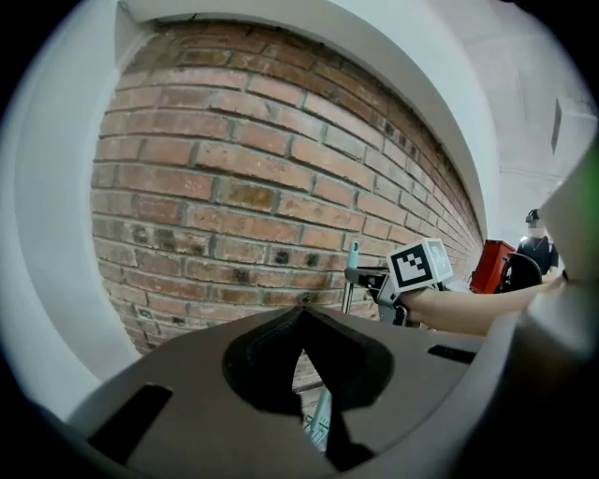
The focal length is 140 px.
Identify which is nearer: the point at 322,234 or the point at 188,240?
the point at 188,240

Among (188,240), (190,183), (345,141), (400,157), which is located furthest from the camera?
(400,157)

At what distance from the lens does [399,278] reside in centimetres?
17.9

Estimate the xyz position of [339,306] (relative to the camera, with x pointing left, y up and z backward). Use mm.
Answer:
(-127, -226, -432)

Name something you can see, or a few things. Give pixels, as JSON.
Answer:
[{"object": "mop shaft", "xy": [324, 403]}, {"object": "person", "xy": [533, 245]}, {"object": "red cabinet", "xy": [490, 265]}]

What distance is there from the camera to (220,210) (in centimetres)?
24.8

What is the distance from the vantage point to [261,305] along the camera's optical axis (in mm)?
338

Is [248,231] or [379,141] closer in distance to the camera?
[248,231]

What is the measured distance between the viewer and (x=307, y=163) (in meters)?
0.28

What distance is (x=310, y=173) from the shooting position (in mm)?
284

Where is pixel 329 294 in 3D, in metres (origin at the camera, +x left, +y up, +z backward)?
(-0.087, -0.168, -0.401)

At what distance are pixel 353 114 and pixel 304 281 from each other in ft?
1.45

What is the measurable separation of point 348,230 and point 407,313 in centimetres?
23.2

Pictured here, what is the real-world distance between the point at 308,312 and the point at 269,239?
219mm

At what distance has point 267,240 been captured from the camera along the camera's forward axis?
29.6cm

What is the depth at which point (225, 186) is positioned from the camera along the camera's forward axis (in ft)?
0.78

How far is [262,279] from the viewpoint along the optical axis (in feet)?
1.04

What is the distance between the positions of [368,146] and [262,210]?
0.31 metres
